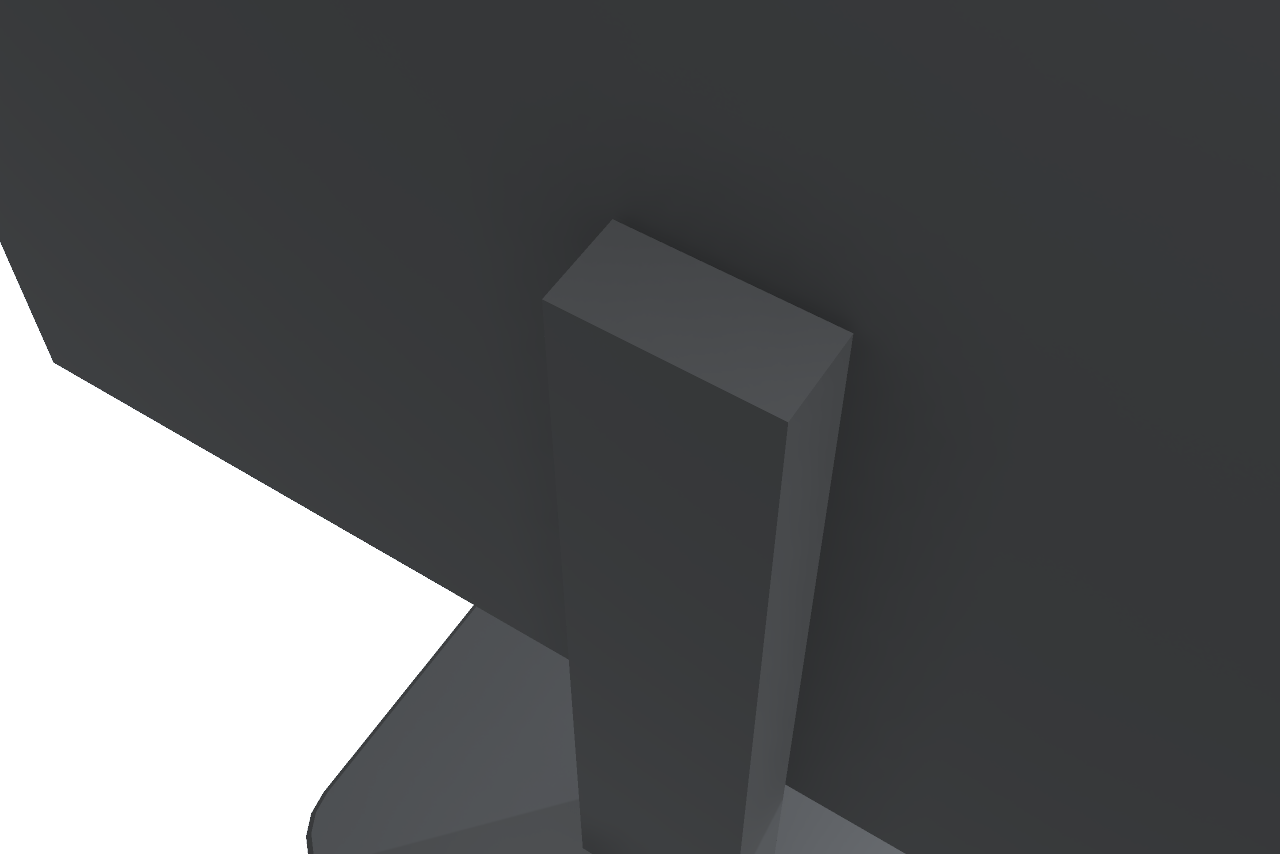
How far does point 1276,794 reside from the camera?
367 mm

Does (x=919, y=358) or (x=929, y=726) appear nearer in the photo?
(x=919, y=358)

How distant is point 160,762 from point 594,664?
20.9 cm

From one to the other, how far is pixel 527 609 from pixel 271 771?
128mm

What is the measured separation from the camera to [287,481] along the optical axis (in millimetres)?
552

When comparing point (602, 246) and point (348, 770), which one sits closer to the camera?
point (602, 246)

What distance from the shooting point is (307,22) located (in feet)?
1.20

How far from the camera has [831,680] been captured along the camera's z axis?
0.44 metres

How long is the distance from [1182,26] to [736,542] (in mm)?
154

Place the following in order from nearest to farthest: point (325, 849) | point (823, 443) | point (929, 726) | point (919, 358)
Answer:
point (919, 358) → point (823, 443) → point (929, 726) → point (325, 849)

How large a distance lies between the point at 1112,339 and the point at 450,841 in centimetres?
33.1

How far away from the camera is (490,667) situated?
23.48 inches

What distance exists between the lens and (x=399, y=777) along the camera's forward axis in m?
0.57

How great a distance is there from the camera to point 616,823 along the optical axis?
1.722 ft

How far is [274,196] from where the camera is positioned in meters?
0.43

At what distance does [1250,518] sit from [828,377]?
0.08 m

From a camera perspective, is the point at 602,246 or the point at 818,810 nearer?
the point at 602,246

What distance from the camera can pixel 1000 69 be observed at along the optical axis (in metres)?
0.27

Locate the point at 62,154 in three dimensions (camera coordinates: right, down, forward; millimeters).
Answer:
(-157, -74, 476)

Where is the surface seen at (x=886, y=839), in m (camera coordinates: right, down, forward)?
(0.069, 0.116, 0.491)

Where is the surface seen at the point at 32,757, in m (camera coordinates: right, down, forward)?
(-0.204, 0.111, 0.588)

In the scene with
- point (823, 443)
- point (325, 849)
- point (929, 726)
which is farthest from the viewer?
point (325, 849)

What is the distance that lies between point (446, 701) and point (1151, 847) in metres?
0.26
